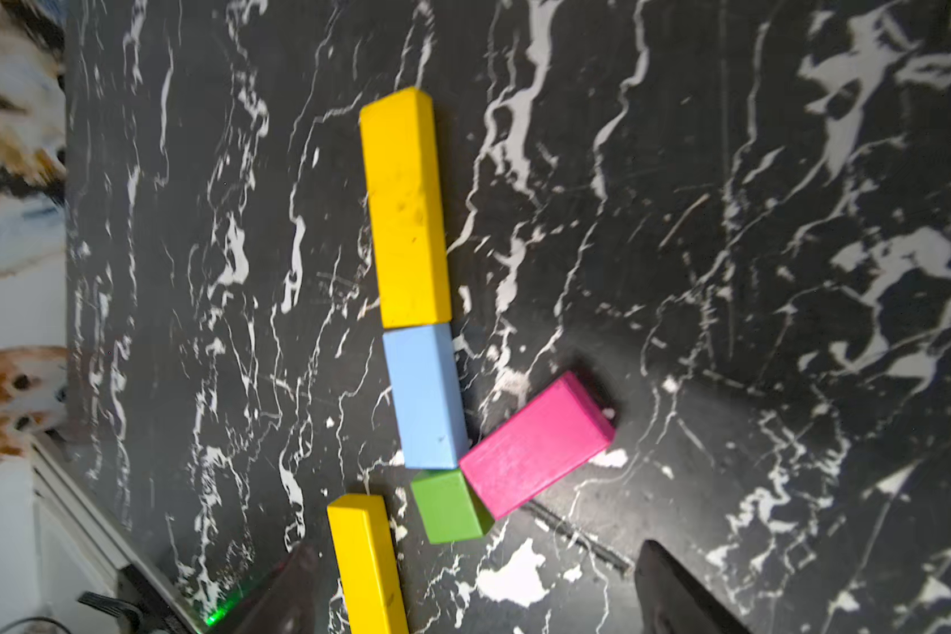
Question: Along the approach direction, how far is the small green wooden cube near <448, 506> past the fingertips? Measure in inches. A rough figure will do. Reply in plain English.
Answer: Along the gripper's pointing direction, the small green wooden cube near <448, 506> lies ahead of the fingertips by 2 inches.

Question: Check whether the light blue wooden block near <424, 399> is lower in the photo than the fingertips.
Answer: Nope.

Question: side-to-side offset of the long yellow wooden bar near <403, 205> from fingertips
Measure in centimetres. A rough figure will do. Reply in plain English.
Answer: To line the gripper up with the long yellow wooden bar near <403, 205>, it needs to move 3 centimetres to the left.

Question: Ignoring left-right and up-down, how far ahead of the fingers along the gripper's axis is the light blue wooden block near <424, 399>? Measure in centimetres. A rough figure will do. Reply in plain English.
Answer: Looking down the gripper's axis, the fingertips are behind the light blue wooden block near <424, 399> by 8 centimetres.

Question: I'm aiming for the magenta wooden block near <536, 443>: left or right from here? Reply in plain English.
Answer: Relative to the end effector, the magenta wooden block near <536, 443> falls on the right.

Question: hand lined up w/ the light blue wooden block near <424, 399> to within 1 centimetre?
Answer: Nope

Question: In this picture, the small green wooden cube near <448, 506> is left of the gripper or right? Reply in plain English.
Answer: Relative to my fingers, the small green wooden cube near <448, 506> is on my left.

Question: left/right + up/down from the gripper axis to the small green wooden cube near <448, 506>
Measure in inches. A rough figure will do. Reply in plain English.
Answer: To center the small green wooden cube near <448, 506> on the tool axis, the gripper moves 1 inch to the left and 2 inches down.

